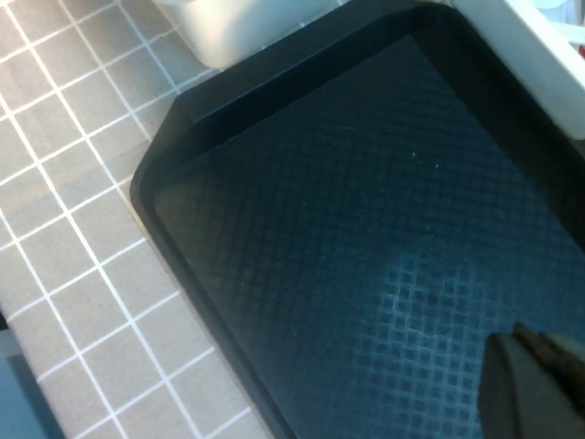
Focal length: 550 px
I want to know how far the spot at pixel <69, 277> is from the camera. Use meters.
Looks like 0.415 meters.
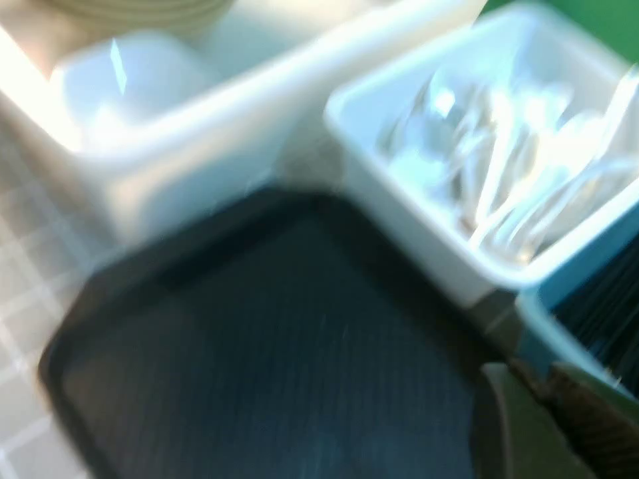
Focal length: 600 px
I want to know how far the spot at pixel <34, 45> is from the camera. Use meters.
Looks like 0.609 meters.
